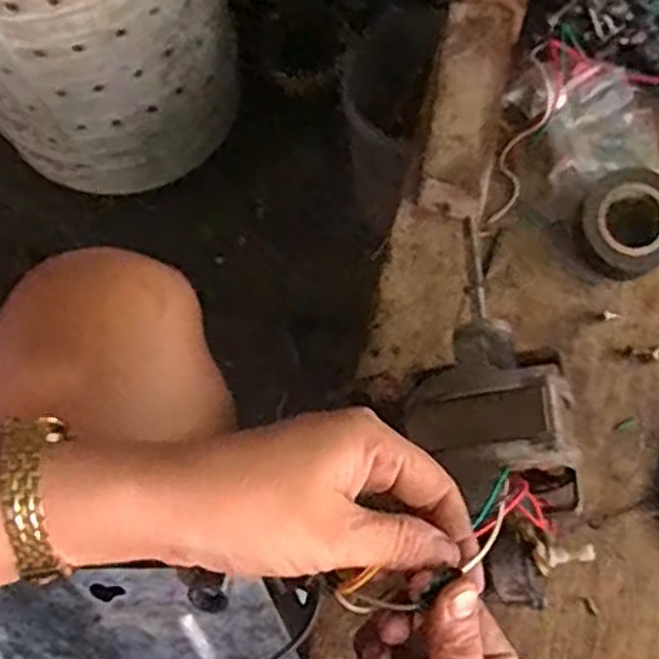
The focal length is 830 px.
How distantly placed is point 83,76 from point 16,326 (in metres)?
0.34

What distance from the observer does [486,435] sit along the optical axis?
14.90 inches

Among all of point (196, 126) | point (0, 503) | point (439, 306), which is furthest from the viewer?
point (196, 126)

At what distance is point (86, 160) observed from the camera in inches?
32.30

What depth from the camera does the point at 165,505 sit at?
263 millimetres

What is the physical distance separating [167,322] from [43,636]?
167mm

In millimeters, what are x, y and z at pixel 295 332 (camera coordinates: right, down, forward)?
(-34, 7, 856)

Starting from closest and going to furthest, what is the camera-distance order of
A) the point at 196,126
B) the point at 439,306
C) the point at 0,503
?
the point at 0,503 < the point at 439,306 < the point at 196,126

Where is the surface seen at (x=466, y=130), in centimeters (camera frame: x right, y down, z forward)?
(8.0, -11.2, 49.7)

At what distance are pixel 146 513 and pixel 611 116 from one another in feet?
1.29

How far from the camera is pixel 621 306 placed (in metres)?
0.49

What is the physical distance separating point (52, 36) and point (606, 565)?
0.54 m

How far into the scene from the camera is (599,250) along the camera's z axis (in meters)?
0.49

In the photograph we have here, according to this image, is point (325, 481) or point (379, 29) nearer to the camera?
point (325, 481)

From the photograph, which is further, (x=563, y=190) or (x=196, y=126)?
(x=196, y=126)

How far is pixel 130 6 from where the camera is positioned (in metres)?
0.66

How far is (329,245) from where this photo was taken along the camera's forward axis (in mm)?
880

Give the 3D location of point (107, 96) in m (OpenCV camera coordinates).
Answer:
(-0.183, -0.189, 0.729)

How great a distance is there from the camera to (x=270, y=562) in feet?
0.91

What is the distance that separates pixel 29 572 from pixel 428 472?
14.5cm

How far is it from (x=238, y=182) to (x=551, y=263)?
48.5 cm

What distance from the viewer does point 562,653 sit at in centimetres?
41.6
